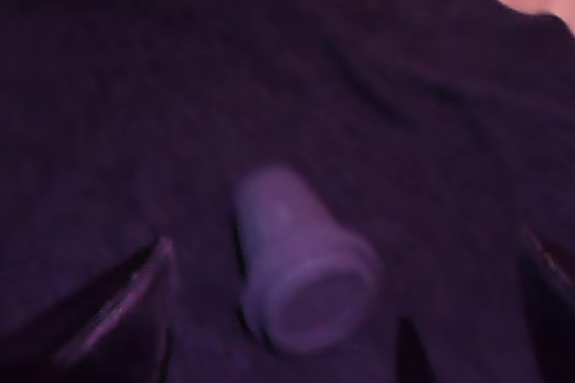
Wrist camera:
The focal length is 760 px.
Question: The cup near (312, 270): how wide?
Answer: In reality, the cup near (312, 270) is 1.7 in wide.

Question: What distance is the cup near (312, 270) from the camera at?
Answer: From where the picture was taken, the cup near (312, 270) is about 7.0 in away.

